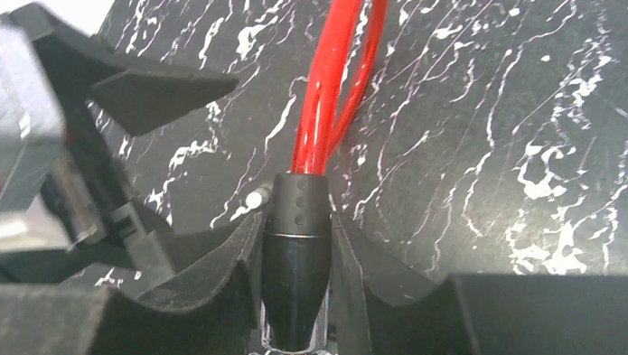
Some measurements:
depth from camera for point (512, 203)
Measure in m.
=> 0.289 m from the camera.
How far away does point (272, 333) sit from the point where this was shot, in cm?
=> I'd say 13.3 cm.
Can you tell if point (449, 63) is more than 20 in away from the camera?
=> no
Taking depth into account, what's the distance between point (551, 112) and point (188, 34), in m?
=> Straight line: 0.390 m.
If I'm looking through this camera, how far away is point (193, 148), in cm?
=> Point (193, 148) sits about 41.9 cm away.
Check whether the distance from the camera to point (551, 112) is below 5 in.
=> no
